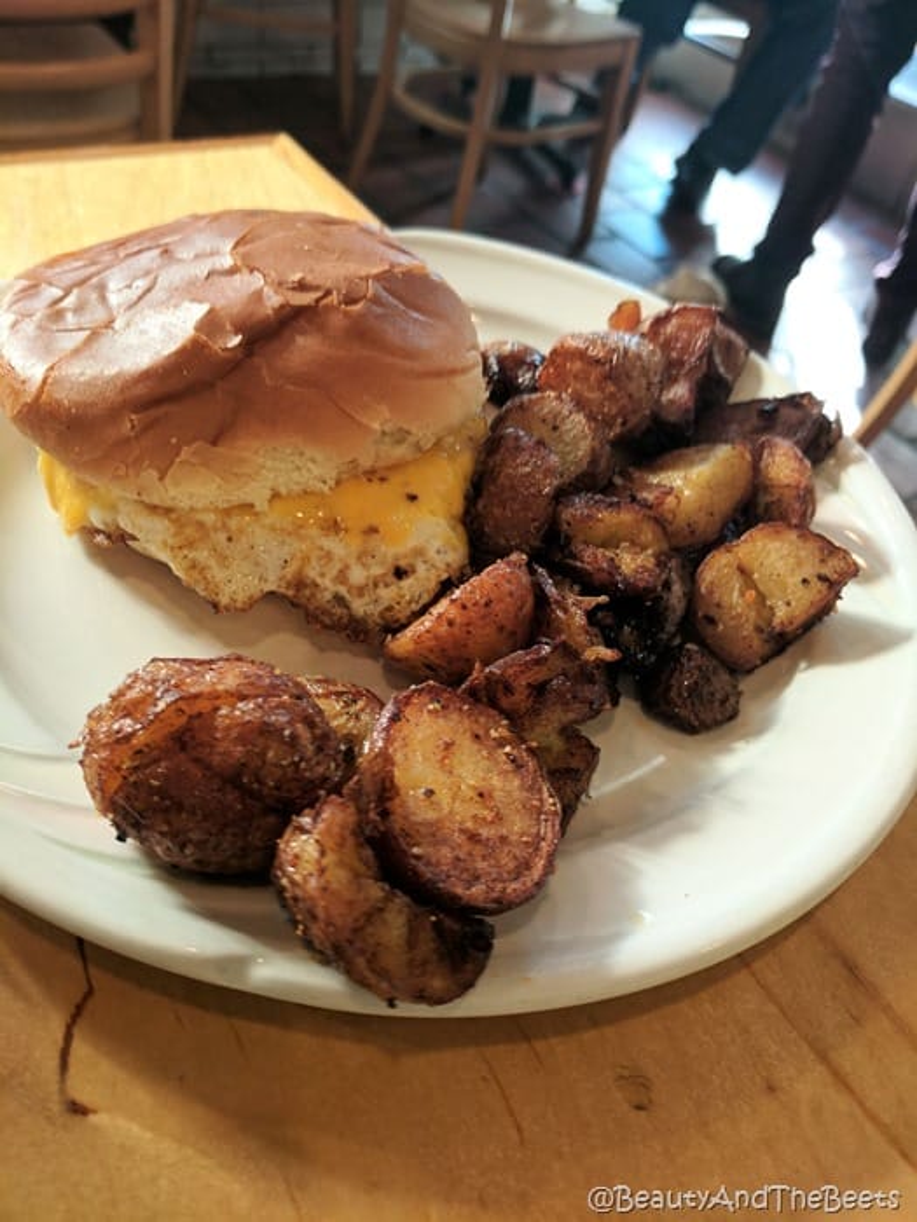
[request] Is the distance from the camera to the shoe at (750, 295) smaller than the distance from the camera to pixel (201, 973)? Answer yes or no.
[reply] No
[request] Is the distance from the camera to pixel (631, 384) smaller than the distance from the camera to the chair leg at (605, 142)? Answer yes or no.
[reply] Yes
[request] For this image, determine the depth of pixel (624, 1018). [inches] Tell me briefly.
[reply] Somewhere near 39.3 in.
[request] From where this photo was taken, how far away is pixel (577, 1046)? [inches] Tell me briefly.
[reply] Looks like 38.7 in.
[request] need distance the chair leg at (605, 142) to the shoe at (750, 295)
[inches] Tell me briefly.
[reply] I get 15.7 in.
